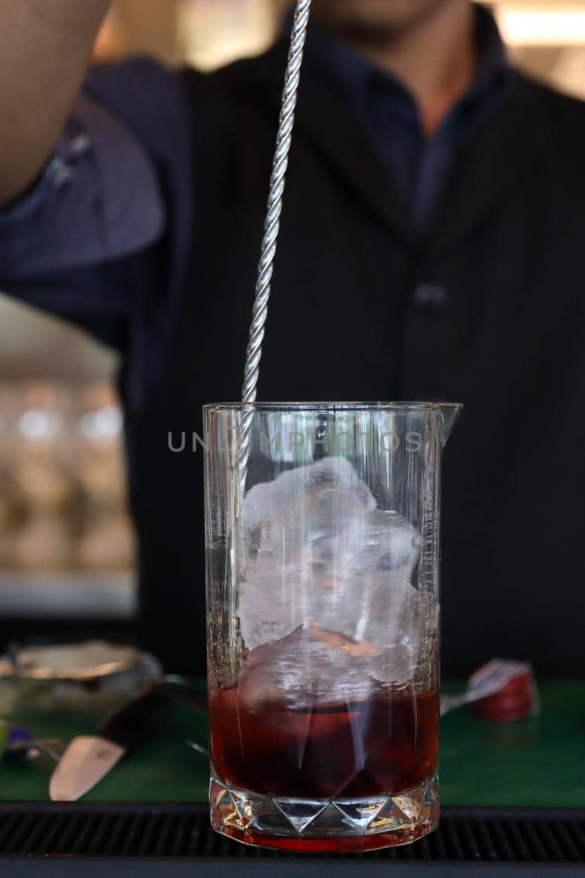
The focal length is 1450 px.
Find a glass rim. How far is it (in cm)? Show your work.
Location: (331, 406)
Endpoints: (203, 407), (461, 406)
Apparent span = √((461 − 203)² + (407 − 406)²) = 258 px
Real span ≈ 9.5 cm
Depth = focal length × real span ÷ apparent span = 1450 × 9.5 ÷ 258 = 53.4 cm
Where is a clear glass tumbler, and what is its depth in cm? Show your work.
Location: (323, 621)
Endpoints: (323, 403), (323, 849)
Apparent span = 849 − 403 = 446 px
Real span ≈ 16.5 cm
Depth = focal length × real span ÷ apparent span = 1450 × 16.5 ÷ 446 = 53.6 cm
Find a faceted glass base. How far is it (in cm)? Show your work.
Location: (324, 819)
Endpoints: (212, 817), (437, 821)
Apparent span = √((437 − 212)² + (821 − 817)²) = 225 px
Real span ≈ 8.3 cm
Depth = focal length × real span ÷ apparent span = 1450 × 8.3 ÷ 225 = 53.5 cm
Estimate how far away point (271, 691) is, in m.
0.534
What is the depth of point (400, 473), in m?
0.543
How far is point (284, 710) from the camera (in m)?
0.534
